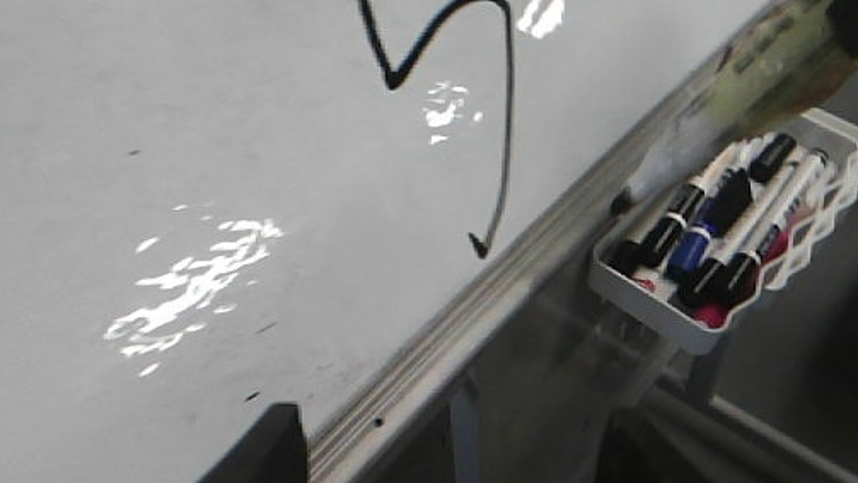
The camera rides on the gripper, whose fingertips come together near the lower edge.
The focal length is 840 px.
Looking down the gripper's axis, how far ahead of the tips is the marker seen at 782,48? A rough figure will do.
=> 114mm
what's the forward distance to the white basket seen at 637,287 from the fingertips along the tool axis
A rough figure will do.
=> 321mm
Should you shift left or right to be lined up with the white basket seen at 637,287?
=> right
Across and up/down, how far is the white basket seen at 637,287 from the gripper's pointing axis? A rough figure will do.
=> right by 104mm, down by 121mm
